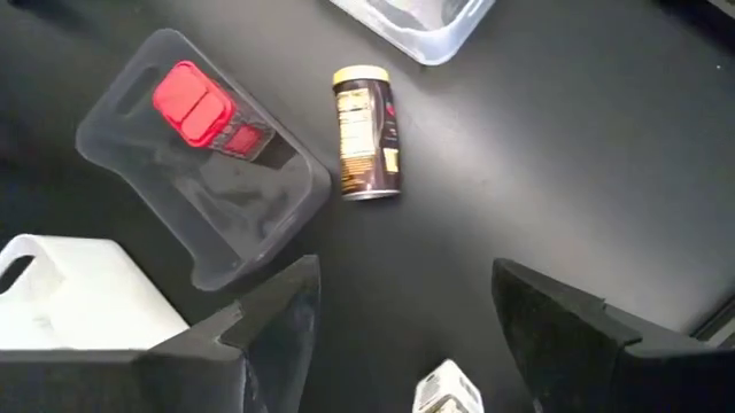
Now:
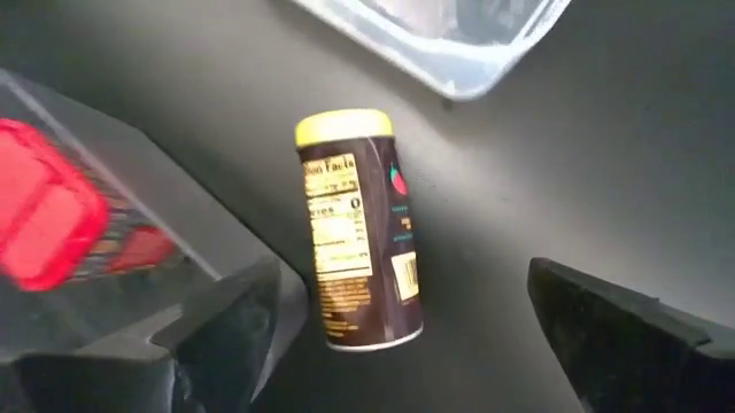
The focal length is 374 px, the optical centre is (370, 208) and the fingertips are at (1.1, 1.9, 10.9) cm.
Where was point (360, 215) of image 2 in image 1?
[367, 122]
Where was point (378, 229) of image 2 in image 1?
[376, 131]
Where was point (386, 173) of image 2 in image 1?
[383, 102]
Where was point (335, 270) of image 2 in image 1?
[352, 152]
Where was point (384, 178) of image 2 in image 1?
[382, 104]
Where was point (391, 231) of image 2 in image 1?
[383, 133]
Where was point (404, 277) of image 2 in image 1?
[390, 160]
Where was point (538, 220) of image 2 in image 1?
[476, 144]
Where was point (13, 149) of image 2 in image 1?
[187, 75]
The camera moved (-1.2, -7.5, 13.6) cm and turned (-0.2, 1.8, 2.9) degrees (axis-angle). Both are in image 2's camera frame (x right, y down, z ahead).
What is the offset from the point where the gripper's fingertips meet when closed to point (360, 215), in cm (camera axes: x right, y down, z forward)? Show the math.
Match in image 1: (367, 122)
Lens distortion: small
Without the rotation = (367, 122) rotated by (0.2, -1.8, -2.9) degrees = (351, 121)
Disparity in y = 121 - 215 = -94 px
Pixels from centre = 121 - 208 = -87 px
Depth = (focal length * move down - pixels from centre * move ahead) / disparity = (374 * (-7.5) - (-87) * 13.6) / (-94) = (-2805 - (-1183.2)) / (-94) = -1621.8 / (-94) = 17.3 cm
Right of the camera = (x - centre x) * depth / focal length = (360 - 370) * 17.3 / 374 = -0.5 cm
Down from the camera = (y - centre y) * depth / focal length = (215 - 208) * 17.3 / 374 = 0.3 cm
From the fingertips = (right, down, depth) - fingertips = (-0.5, 0.3, 17.3) - (1.1, 1.9, 10.9) = (-1.6, -1.6, 6.4) cm
Between the fingers? no
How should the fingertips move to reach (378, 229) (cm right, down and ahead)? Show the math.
Match in image 1: (376, 131)
Lens distortion: small
Without the rotation = (376, 131) rotated by (0.2, -1.8, -2.9) degrees = (360, 130)
Disparity in y = 130 - 229 = -99 px
Pixels from centre = 130 - 208 = -78 px
Depth = (focal length * move down - pixels from centre * move ahead) / disparity = (374 * (-7.5) - (-78) * 13.6) / (-99) = (-2805 - (-1060.8)) / (-99) = -1744.2 / (-99) = 17.6 cm
Right of the camera = (x - centre x) * depth / focal length = (378 - 370) * 17.6 / 374 = 0.4 cm
Down from the camera = (y - centre y) * depth / focal length = (229 - 208) * 17.6 / 374 = 1.0 cm
From the fingertips = (right, down, depth) - fingertips = (0.4, 1.0, 17.6) - (1.1, 1.9, 10.9) = (-0.7, -0.9, 6.7) cm
Between the fingers? no
